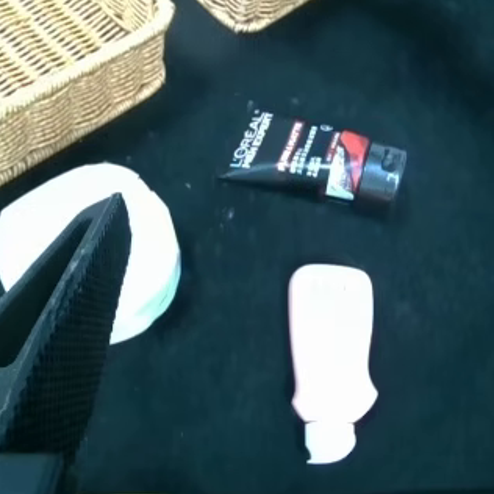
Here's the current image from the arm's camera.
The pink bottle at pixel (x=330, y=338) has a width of 5 cm.
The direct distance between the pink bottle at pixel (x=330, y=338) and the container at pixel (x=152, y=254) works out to 12 cm.
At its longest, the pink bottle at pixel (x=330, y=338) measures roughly 11 cm.
